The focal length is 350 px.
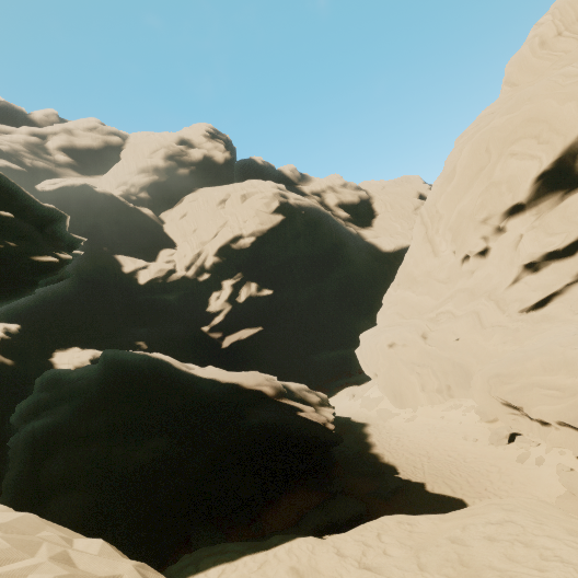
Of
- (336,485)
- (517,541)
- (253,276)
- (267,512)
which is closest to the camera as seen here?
(517,541)

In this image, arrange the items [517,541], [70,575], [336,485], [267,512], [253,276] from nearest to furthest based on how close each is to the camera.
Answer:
[70,575]
[517,541]
[267,512]
[336,485]
[253,276]

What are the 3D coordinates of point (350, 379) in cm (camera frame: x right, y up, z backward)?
(996, -1489, -5830)

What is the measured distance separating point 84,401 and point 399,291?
28.5m

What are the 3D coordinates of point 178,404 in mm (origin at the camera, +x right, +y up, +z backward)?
(-6156, -6410, -19066)

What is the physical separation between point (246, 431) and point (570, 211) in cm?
2431

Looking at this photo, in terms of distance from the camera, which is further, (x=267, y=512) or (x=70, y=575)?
(x=267, y=512)

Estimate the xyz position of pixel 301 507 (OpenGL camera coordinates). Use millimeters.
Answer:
(544, -10459, -16791)

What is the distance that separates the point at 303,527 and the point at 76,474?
10618 millimetres

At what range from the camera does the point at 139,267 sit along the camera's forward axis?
180 feet

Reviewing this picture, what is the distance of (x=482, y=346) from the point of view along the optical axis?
2624cm

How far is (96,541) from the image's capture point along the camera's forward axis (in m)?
4.43

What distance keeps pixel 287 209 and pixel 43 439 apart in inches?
2091

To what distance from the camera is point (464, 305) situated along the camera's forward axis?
1124 inches

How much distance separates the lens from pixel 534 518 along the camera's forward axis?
20.3 ft

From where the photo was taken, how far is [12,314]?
140ft

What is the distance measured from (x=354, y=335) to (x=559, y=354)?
142ft

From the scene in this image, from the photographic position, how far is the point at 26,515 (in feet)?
16.3

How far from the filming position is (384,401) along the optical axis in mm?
33045

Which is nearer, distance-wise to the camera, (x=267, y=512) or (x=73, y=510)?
(x=73, y=510)

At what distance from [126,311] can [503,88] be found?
53.1m

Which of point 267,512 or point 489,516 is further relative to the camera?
point 267,512

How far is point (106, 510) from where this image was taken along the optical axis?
48.0ft
